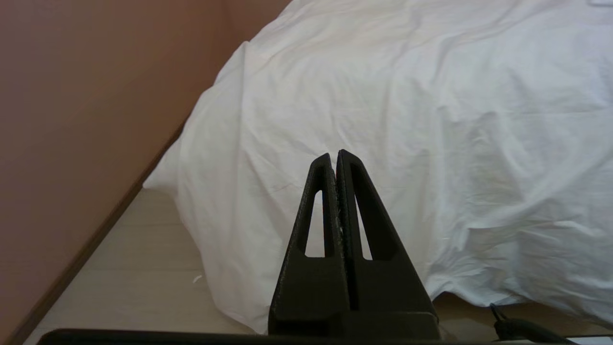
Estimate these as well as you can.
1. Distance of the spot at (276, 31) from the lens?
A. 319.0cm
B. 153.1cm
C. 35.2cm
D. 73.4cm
D.
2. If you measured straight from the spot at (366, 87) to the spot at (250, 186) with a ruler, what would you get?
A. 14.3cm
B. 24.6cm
B.
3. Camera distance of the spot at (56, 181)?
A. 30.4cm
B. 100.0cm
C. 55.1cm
B.
